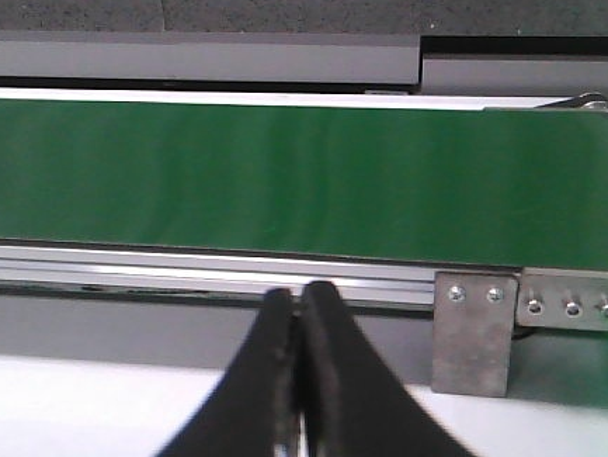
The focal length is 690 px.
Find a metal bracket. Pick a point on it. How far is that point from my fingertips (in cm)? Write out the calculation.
Where the fingertips would meet: pixel (311, 338), depth ≈ 11.7 cm
Metal bracket: pixel (473, 301), depth ≈ 29.0 cm
Ahead = object depth − fingertip depth = 29.0 − 11.7 = 17.3 cm
Right of the fingertips ≈ 7.3 cm
Down from the fingertips ≈ 3.2 cm
Distance = √(ahead² + right² + down²) = √(17.3² + 7.3² + 3.2²) = 19.0 cm
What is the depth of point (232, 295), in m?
0.316
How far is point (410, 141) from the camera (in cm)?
38.3
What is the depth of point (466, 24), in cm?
55.9
